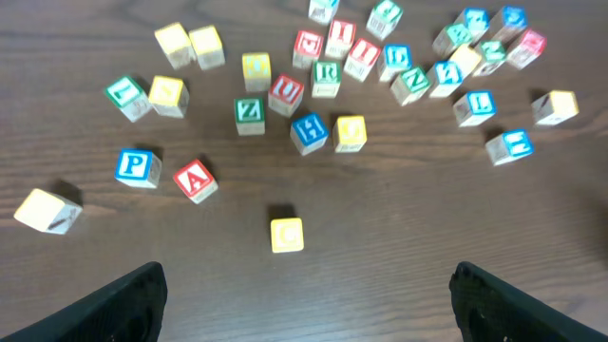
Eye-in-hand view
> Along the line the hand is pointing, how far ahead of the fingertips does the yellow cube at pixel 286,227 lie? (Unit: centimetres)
Roughly 17 centimetres
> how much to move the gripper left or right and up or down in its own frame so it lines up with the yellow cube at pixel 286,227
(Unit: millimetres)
Left 18 millimetres, down 106 millimetres
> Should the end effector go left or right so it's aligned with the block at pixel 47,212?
Left
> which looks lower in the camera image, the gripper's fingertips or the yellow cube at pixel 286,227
The gripper's fingertips
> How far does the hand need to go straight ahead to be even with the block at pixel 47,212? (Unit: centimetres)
Roughly 16 centimetres
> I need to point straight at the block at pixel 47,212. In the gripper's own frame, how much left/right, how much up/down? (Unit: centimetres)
Left 23 centimetres, down 8 centimetres
